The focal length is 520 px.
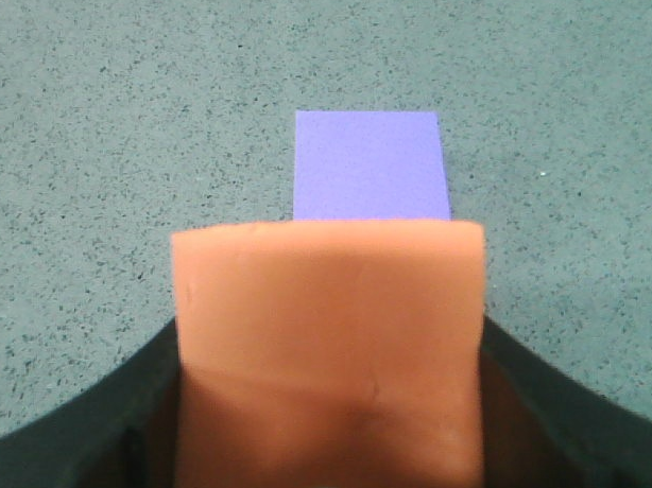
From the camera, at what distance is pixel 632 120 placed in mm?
292

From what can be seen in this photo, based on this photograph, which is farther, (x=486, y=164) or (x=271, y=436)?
(x=486, y=164)

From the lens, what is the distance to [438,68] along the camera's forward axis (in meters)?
0.31

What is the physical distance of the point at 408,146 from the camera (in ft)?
0.69

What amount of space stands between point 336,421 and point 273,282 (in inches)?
1.03

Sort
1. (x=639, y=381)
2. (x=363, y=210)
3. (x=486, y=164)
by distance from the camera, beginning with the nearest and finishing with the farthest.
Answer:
(x=363, y=210), (x=639, y=381), (x=486, y=164)

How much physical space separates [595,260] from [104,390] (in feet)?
0.79

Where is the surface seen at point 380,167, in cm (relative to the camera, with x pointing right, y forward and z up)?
(2.2, 20.7, 3.1)

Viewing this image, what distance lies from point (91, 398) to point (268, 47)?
0.28m

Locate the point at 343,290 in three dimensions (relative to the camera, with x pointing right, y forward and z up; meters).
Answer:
(0.003, 0.090, -0.008)

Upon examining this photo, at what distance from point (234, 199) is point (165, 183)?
0.125 feet

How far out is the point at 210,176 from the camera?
274 millimetres

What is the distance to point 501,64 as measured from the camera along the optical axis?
0.31 m

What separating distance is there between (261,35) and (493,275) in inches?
7.87

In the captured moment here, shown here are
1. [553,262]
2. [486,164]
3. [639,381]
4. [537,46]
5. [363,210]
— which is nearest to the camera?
[363,210]

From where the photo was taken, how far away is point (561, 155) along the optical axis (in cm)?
28.1

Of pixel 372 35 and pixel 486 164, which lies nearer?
pixel 486 164

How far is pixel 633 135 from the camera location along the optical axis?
0.943 ft

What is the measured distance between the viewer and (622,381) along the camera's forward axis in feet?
0.76

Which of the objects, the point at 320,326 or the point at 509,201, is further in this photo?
the point at 509,201

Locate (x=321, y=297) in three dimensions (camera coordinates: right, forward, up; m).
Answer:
(-0.001, 0.090, -0.009)

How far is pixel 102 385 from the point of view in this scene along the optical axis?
83 mm

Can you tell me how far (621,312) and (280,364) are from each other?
0.21m
